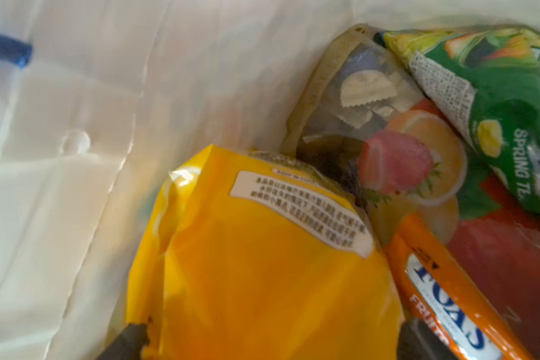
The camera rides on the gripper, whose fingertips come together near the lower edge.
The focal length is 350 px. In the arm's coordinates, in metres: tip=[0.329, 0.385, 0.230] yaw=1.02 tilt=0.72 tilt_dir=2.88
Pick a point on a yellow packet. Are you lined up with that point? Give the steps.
Yellow packet: pixel (263, 296)
Where the gripper would land, going straight down: (283, 332)
Offset right in the image ~ -0.007 m
Offset up in the image ~ 0.009 m
Image right, in the arm's axes = (cos(yaw), sin(yaw)) = (cos(1.02), sin(1.02)) = (0.523, 0.852)
Image up, in the arm's axes = (-sin(yaw), cos(yaw)) = (-0.852, 0.523)
Move = offset right * image right + offset up * image up = -0.007 * (0.523, 0.852) + 0.009 * (-0.852, 0.523) = (-0.011, -0.001) m
Goal = tip + move = (0.329, 0.385) + (-0.011, -0.001) = (0.318, 0.384) m
Distance to move = sqrt((-0.011)**2 + (-0.001)**2) = 0.011 m
Lined up (within 0.02 m)? 0.011 < 0.02, so yes
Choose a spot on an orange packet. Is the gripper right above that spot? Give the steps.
Orange packet: pixel (442, 296)
Where the gripper would land, going straight down: (283, 332)
Offset right in the image ~ 0.054 m
Offset up in the image ~ 0.004 m
Image right, in the arm's axes = (cos(yaw), sin(yaw)) = (cos(1.02), sin(1.02)) = (0.523, 0.852)
Image up, in the arm's axes = (-sin(yaw), cos(yaw)) = (-0.852, 0.523)
Move = offset right * image right + offset up * image up = 0.054 * (0.523, 0.852) + 0.004 * (-0.852, 0.523) = (0.025, 0.048) m
Goal = tip + move = (0.329, 0.385) + (0.025, 0.048) = (0.354, 0.433) m
Distance to move = sqrt(0.025**2 + 0.048**2) = 0.054 m
Lined up (within 0.02 m)? 0.054 >= 0.02, so no
